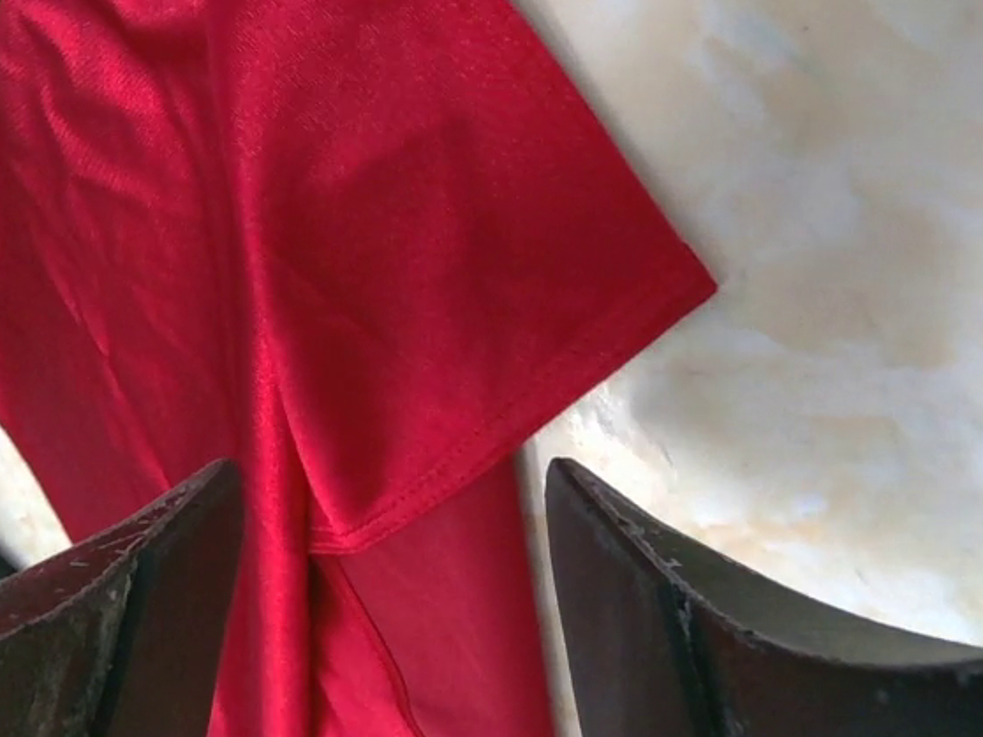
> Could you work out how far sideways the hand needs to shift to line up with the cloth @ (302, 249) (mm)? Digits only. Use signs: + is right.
-22
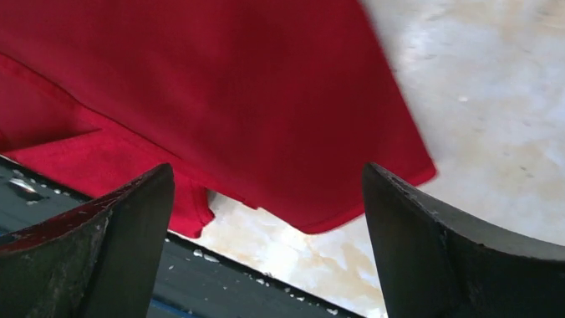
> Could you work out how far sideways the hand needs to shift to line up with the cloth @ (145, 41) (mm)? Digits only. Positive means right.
-60
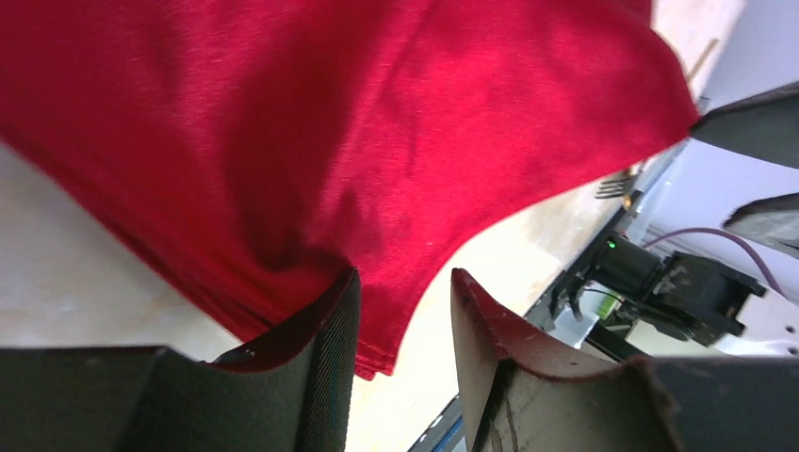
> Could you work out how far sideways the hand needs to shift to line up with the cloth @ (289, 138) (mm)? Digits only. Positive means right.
-30
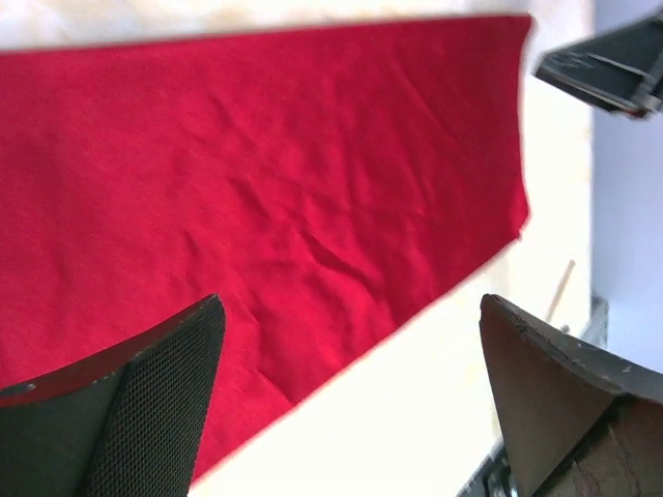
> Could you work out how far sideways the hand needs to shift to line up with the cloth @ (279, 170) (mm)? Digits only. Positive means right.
-44
